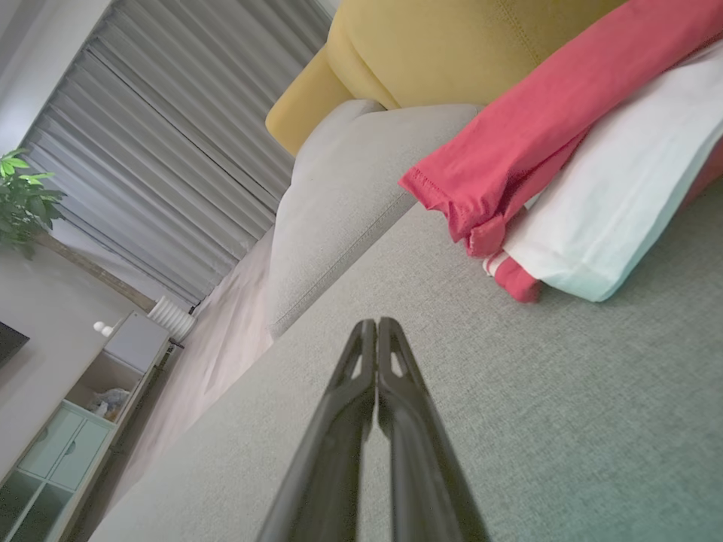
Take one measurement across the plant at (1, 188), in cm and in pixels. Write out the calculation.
True size ~ 67.1 cm
Edges: (0, 247), (2, 156)
Size in the image = sqrt((2 - 0)**2 + (247 - 156)**2) = 91 px
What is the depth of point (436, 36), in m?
0.627
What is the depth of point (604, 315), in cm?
16.3
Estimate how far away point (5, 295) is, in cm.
249.8
